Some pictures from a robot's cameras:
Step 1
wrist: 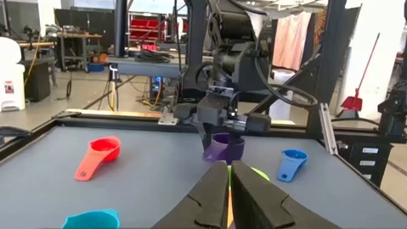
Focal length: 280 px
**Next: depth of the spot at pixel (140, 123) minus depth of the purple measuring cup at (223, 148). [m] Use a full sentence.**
Seen from the camera, the spot at pixel (140, 123) lies further off than the purple measuring cup at (223, 148) by about 0.23 metres.

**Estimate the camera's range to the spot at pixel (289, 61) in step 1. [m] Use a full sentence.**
From where the picture was taken, the spot at pixel (289, 61) in step 1 is about 5.04 metres away.

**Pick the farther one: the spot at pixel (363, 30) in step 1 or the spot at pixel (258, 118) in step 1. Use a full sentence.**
Comparing the spot at pixel (258, 118) in step 1 and the spot at pixel (363, 30) in step 1, the more distant object is the spot at pixel (363, 30) in step 1.

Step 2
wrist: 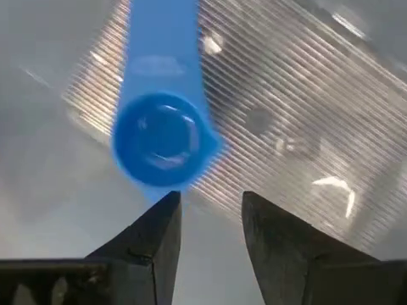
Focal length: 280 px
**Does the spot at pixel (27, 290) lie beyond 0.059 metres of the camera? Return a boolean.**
false

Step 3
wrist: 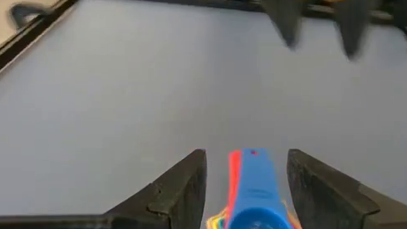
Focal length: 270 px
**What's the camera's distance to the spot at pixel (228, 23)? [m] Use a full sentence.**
From where the picture was taken, the spot at pixel (228, 23) is about 0.56 metres away.

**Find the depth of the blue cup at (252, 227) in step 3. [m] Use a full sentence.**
The blue cup at (252, 227) in step 3 appears at a camera distance of 0.22 metres.

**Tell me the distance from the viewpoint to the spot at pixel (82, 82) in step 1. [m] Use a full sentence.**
The camera sees the spot at pixel (82, 82) in step 1 at a depth of 5.33 metres.

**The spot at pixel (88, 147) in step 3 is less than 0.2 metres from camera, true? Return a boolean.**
false

